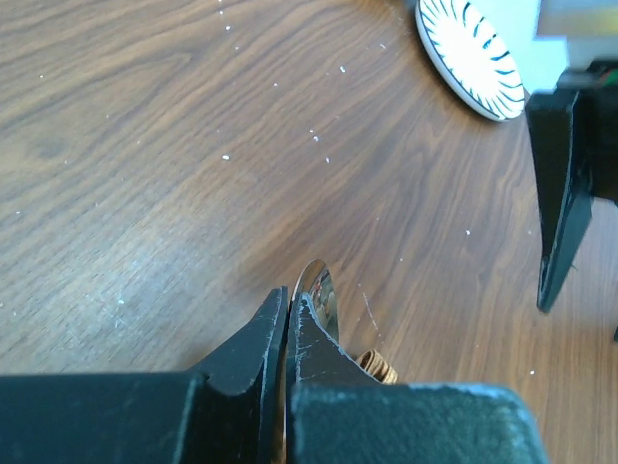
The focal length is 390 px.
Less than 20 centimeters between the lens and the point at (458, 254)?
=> no
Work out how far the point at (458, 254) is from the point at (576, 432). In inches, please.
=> 8.0 inches
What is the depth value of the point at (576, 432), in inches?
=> 14.0 inches
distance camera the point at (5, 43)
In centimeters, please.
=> 20.5 centimeters
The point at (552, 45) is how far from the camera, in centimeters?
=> 58.1 centimeters
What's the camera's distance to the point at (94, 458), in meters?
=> 0.029 meters
